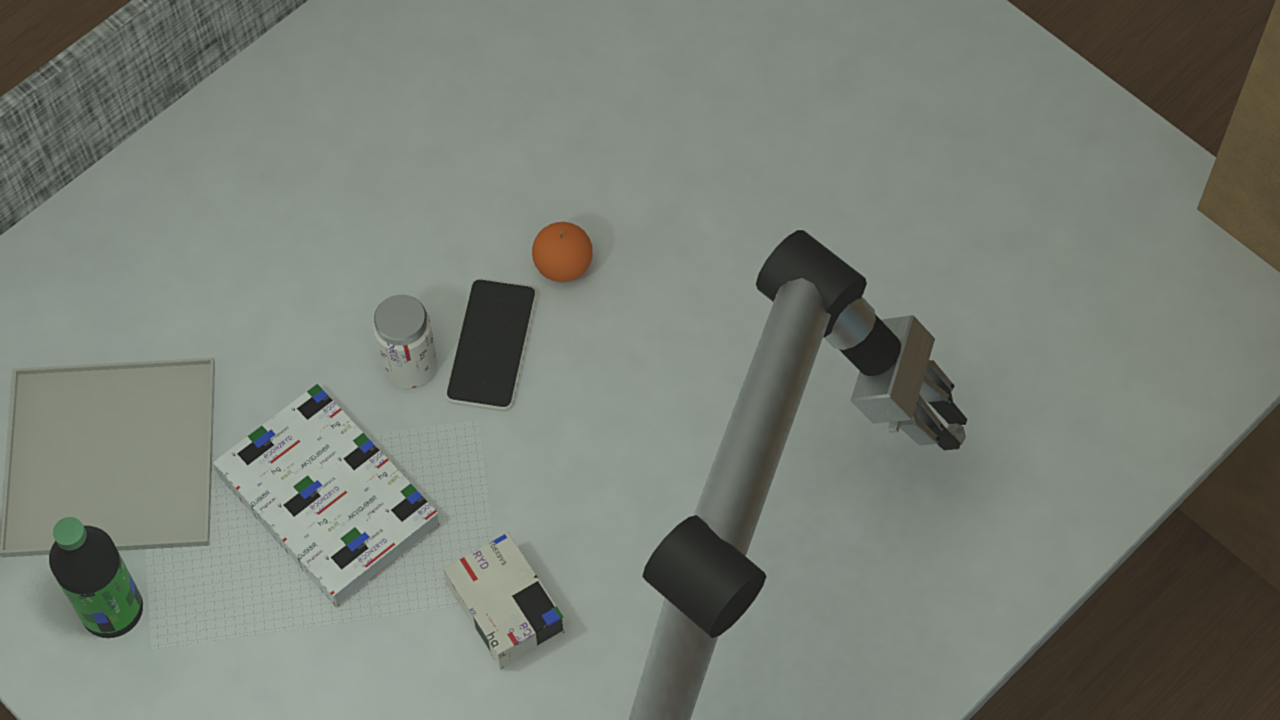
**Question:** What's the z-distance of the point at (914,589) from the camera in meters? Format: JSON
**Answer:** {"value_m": 2.46}

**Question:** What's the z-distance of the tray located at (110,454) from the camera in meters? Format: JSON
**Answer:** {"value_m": 2.54}

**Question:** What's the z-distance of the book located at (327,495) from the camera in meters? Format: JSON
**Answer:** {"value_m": 2.48}

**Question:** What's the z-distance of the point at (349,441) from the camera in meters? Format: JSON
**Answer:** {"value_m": 2.51}

